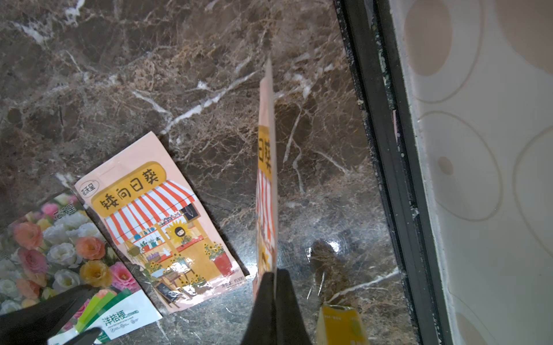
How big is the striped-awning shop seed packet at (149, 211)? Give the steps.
Actual span ≈ 17.3 cm
Edges: (112, 157), (208, 298)
Apparent span = √((208 − 112)² + (298 − 157)²) = 171 px
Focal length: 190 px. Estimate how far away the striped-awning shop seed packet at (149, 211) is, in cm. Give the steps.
Depth = focal length × actual span / apparent span = 190 × 17.3 / 171 = 19.2 cm
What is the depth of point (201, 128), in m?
0.176
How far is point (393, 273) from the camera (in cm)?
19.9
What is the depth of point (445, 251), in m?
0.239
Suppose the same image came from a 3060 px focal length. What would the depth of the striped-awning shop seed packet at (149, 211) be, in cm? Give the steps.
Depth = focal length × actual span / apparent span = 3060 × 17.3 / 171 = 309.6 cm
